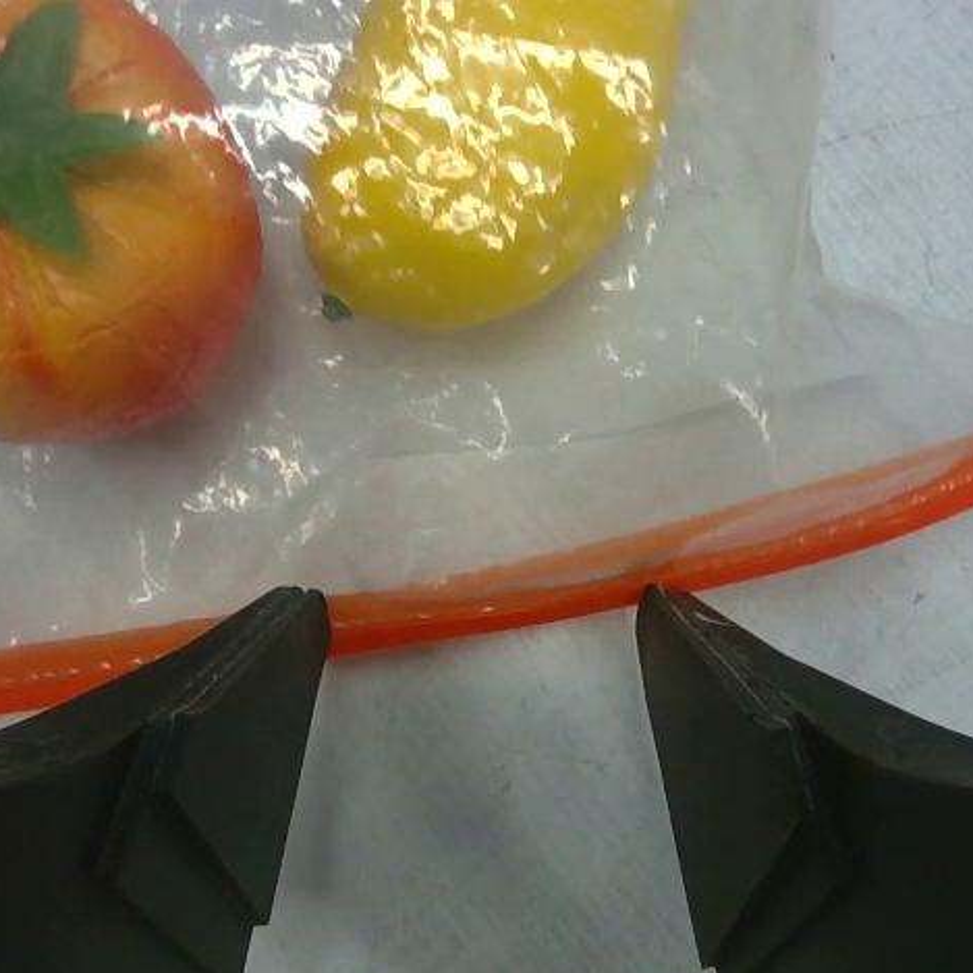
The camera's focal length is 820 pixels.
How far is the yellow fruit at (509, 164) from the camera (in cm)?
16.1
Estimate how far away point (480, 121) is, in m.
0.15
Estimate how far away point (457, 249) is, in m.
0.15
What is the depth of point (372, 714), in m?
0.17
